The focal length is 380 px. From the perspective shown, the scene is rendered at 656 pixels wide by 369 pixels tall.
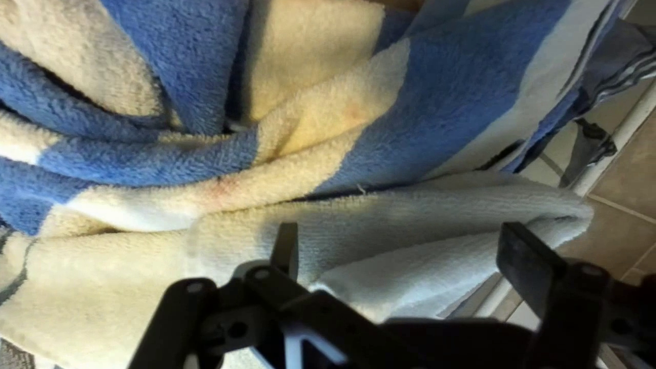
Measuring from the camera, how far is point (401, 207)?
184 millimetres

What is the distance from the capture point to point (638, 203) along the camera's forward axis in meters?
1.170

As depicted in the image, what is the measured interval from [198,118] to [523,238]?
0.145 metres

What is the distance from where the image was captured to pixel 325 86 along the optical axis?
0.176 metres

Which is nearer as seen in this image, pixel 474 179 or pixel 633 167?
pixel 474 179

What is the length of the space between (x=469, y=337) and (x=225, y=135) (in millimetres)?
141

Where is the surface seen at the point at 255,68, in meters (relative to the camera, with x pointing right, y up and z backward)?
(-0.038, 0.061, -0.193)

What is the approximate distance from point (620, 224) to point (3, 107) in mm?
1519

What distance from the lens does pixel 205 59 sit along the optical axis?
0.157 m

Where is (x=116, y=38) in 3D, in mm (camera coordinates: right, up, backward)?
(-86, 60, -152)

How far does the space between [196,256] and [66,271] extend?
0.086 m

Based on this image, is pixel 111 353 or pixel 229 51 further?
pixel 111 353

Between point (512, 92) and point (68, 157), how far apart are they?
0.653 feet

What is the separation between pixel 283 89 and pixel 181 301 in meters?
0.129

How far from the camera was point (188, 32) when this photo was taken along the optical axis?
0.489ft

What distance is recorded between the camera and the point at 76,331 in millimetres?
198

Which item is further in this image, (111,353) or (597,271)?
(111,353)

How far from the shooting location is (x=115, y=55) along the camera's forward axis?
15.2 cm

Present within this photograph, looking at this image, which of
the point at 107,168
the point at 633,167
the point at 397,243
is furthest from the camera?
the point at 633,167

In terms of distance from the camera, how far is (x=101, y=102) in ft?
0.513

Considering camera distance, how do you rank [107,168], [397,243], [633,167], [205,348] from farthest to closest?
1. [633,167]
2. [397,243]
3. [107,168]
4. [205,348]

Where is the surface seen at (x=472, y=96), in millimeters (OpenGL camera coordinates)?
(66, 42, -174)

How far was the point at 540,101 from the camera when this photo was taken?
0.712 ft
